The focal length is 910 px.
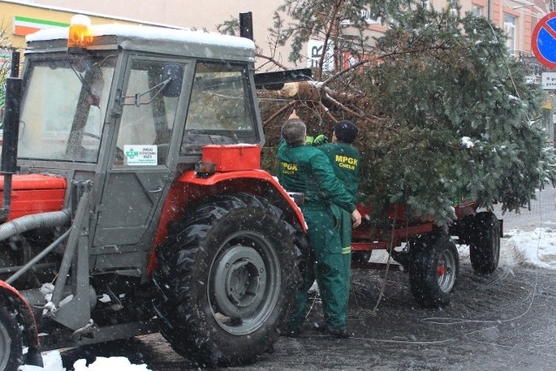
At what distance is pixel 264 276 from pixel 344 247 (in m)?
1.16

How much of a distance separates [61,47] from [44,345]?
1994 mm

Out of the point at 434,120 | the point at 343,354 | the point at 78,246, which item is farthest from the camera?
the point at 434,120

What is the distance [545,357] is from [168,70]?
141 inches

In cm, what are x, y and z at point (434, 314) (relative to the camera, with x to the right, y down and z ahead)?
(145, 120, 847)

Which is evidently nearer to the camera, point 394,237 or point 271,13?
point 394,237

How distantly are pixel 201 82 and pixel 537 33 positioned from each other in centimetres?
691

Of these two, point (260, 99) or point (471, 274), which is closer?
point (260, 99)

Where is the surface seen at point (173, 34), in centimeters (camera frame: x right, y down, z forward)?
(-72, -103, 621)

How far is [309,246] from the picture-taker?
7.23 meters

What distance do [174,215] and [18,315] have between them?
145 cm

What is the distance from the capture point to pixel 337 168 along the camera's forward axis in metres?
7.59

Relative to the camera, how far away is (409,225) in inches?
341

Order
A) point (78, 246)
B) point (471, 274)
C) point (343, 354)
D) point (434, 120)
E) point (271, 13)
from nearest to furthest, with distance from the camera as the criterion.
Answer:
point (78, 246) < point (343, 354) < point (434, 120) < point (471, 274) < point (271, 13)

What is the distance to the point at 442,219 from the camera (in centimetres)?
813

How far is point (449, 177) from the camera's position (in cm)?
798

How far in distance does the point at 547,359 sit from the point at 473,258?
393 centimetres

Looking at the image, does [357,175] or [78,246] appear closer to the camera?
[78,246]

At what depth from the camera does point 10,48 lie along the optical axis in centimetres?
1754

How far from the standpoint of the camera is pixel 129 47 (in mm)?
5879

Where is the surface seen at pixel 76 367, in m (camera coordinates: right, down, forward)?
(-1.25, 1.12, 5.64)

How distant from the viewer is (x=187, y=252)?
5.95m

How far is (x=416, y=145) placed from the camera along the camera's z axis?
7893 millimetres
